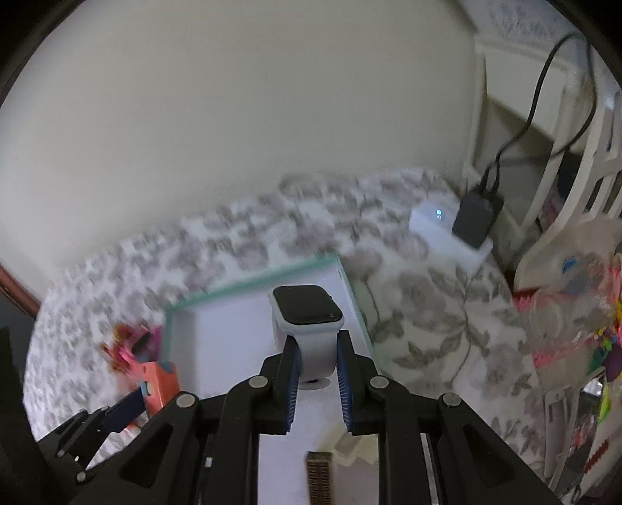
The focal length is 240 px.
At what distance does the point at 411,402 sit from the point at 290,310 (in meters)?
0.074

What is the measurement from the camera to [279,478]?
0.546ft

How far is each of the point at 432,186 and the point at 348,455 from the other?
15.55 inches

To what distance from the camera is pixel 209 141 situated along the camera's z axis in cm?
33.8

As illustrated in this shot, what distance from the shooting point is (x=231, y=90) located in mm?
273

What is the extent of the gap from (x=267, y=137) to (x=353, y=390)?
0.396 meters

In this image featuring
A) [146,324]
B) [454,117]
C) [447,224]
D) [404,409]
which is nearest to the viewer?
[404,409]

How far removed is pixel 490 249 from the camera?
23.8cm

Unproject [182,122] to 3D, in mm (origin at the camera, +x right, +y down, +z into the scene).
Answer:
(-224, -255, 297)

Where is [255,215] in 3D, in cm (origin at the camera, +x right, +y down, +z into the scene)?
(-9.8, -9.5, 37.4)

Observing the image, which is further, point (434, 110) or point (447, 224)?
point (434, 110)

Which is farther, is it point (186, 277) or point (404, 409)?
point (186, 277)

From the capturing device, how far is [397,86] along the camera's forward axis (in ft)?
0.929

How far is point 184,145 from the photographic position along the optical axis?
1.087 ft

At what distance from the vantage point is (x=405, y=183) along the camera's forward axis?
14.26 inches

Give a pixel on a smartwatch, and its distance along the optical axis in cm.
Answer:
(307, 326), 11.2 cm

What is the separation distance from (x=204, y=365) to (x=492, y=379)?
322mm

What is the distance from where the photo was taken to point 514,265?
11.73 inches
